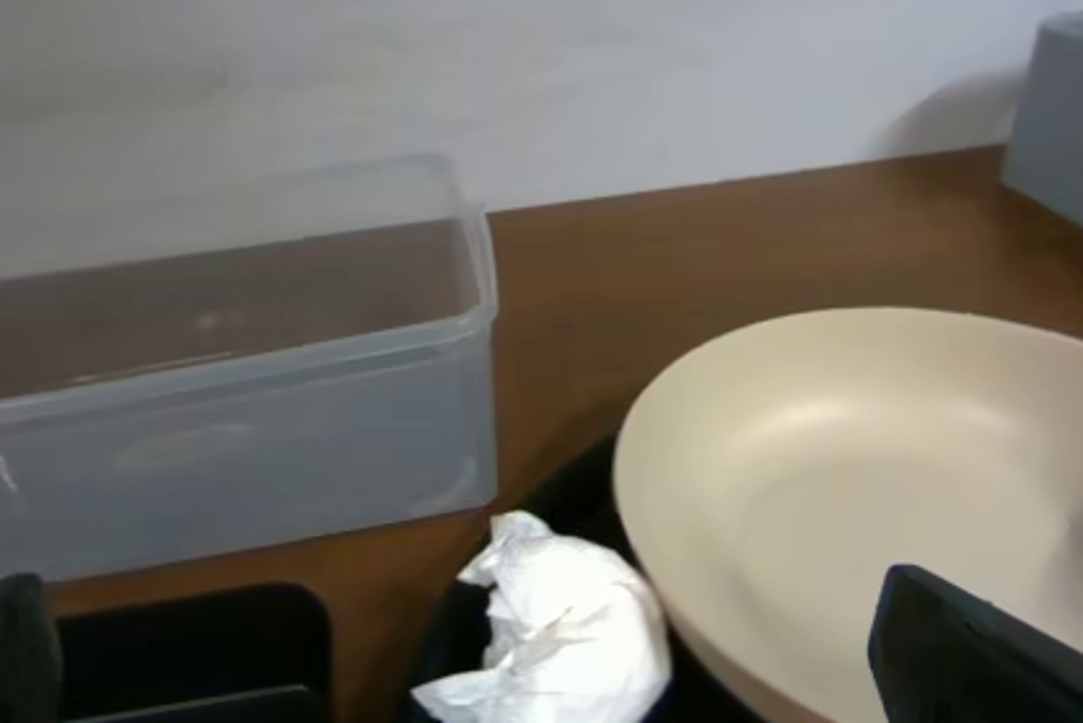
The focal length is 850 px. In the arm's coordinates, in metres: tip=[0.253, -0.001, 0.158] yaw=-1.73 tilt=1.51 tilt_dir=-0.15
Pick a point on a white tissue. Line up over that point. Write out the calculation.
White tissue: pixel (558, 700)
Going straight down, the gripper lands: below the picture
Offset right in the picture ≈ 0.007 m
Offset up in the picture ≈ 0.090 m
Picture right, in the arm's axes = (cos(yaw), sin(yaw)) = (cos(-1.73), sin(-1.73)) = (-0.159, -0.987)
Picture up, in the arm's axes = (-sin(yaw), cos(yaw)) = (0.987, -0.159)
Move = offset right × picture right + offset up × picture up = 0.007 × (-0.159, -0.987) + 0.090 × (0.987, -0.159) = (0.088, -0.021) m
Target = tip + move = (0.253, -0.001) + (0.088, -0.021) = (0.341, -0.022) m
Length of the move = √(0.088² + (-0.021)²) = 0.090 m
Already lined up (within 0.02 m)? 0.090 ≥ 0.02, so no
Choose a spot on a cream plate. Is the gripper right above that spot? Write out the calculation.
Cream plate: pixel (858, 441)
Going straight down, the gripper lands: below the picture
Offset right in the picture ≈ 0.140 m
Offset up in the picture ≈ 0.212 m
Picture right, in the arm's axes = (cos(yaw), sin(yaw)) = (cos(-1.73), sin(-1.73)) = (-0.159, -0.987)
Picture up, in the arm's axes = (-sin(yaw), cos(yaw)) = (0.987, -0.159)
Move = offset right × picture right + offset up × picture up = 0.140 × (-0.159, -0.987) + 0.212 × (0.987, -0.159) = (0.187, -0.172) m
Target = tip + move = (0.253, -0.001) + (0.187, -0.172) = (0.440, -0.173) m
Length of the move = √(0.187² + (-0.172)²) = 0.254 m
Lined up (within 0.02 m)? 0.254 ≥ 0.02, so no
